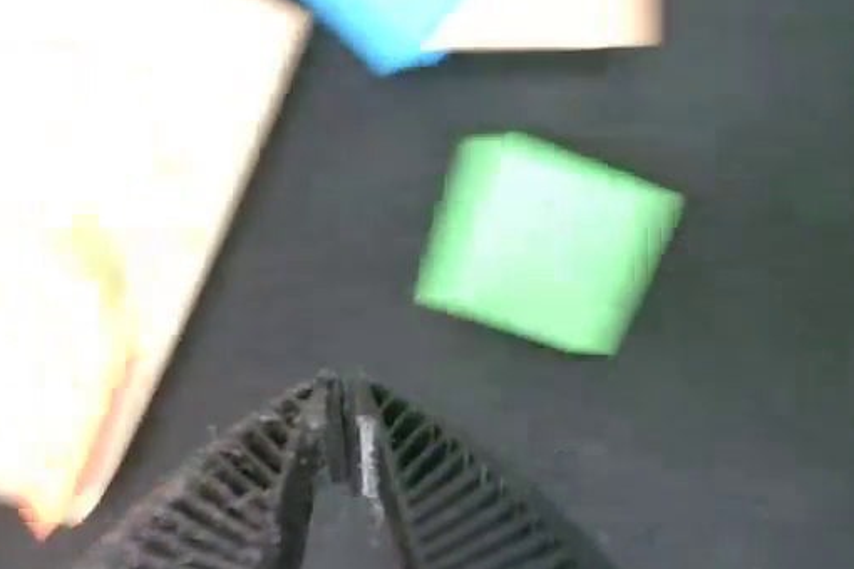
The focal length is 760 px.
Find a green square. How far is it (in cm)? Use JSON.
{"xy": [548, 236], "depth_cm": 14.9}
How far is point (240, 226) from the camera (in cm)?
15.7
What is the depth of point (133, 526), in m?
0.094
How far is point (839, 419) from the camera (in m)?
0.173
